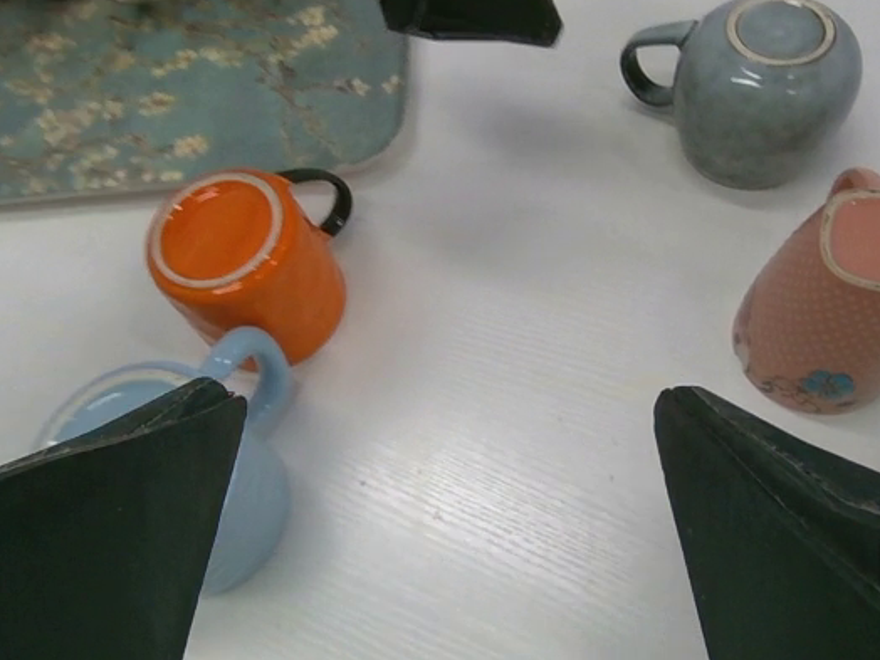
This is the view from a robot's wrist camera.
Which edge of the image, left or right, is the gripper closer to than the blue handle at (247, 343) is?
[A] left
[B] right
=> B
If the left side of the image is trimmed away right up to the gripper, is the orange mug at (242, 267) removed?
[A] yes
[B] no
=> A
